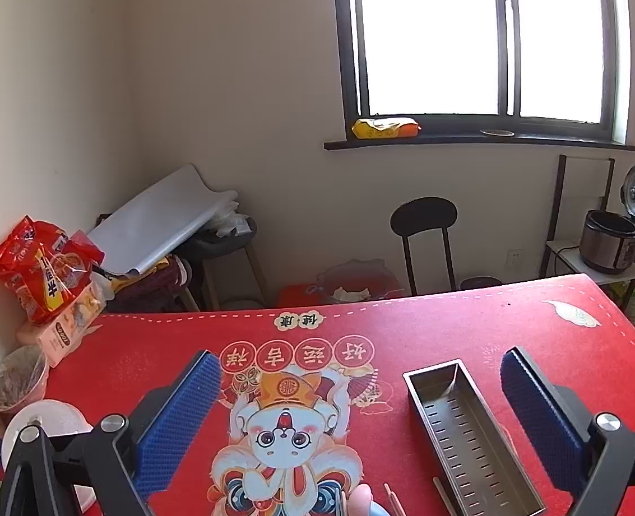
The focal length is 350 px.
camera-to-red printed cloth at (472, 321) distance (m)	0.628
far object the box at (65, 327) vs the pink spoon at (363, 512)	box
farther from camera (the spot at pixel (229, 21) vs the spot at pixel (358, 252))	spot at pixel (358, 252)
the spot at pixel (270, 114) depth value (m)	1.225
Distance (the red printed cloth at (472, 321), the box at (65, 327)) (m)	0.930
